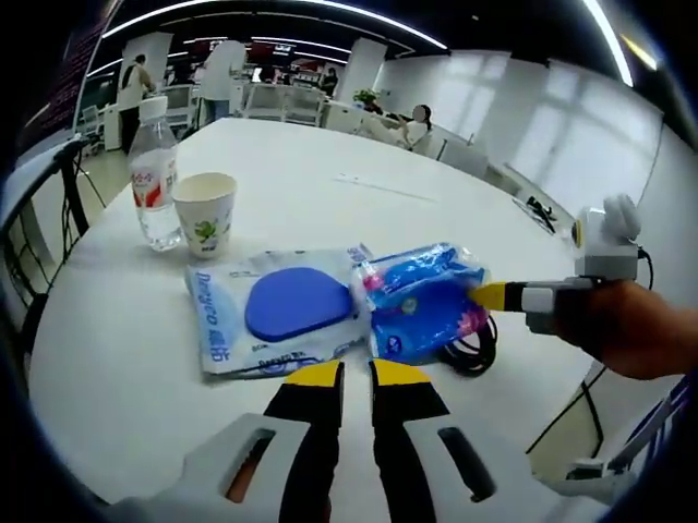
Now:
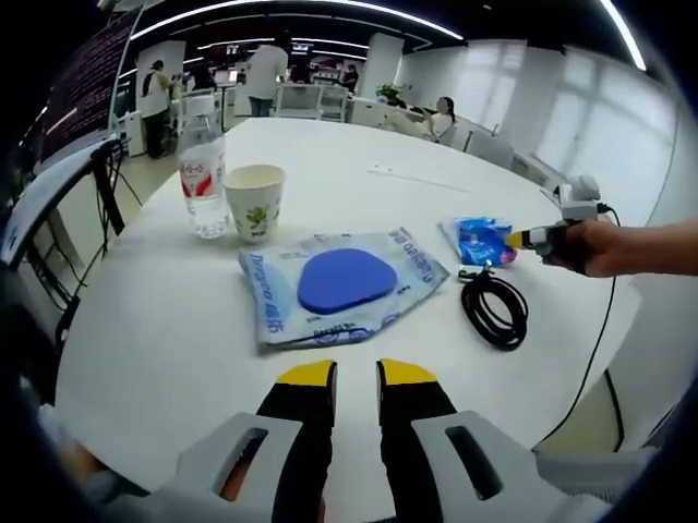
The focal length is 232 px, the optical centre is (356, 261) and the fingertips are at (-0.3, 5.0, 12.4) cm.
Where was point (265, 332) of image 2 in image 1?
[208, 361]
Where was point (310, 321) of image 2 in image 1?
[256, 350]
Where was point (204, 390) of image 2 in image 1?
[154, 416]
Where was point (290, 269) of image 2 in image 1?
[239, 290]
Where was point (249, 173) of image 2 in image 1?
[199, 183]
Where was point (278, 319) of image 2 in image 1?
[223, 347]
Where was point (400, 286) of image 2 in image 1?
[355, 310]
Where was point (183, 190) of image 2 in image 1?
[135, 199]
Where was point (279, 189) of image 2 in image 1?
[230, 200]
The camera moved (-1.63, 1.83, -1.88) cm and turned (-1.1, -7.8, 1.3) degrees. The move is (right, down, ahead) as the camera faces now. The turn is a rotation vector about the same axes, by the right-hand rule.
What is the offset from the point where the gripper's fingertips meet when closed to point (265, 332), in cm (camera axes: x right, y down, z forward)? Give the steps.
Match in image 1: (208, 361)
Lens distortion: too large to triangulate
Depth: about 17.3 cm
Right of the camera: about -7.5 cm
Down from the camera: about 5.8 cm
Offset = (right, down, depth) - fingertips = (-7.5, 5.8, 17.3) - (-0.3, 5.0, 12.4) = (-7.2, 0.8, 4.9) cm
Would closing now pinch that exact spot? no
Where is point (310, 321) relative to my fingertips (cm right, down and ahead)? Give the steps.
Match in image 1: (256, 350)
Lens distortion: too large to triangulate
Depth: about 20.0 cm
Right of the camera: about -4.2 cm
Down from the camera: about 5.4 cm
Offset = (right, down, depth) - fingertips = (-4.2, 5.4, 20.0) - (-0.3, 5.0, 12.4) = (-3.9, 0.4, 7.6) cm
Would closing now pinch that exact spot? no
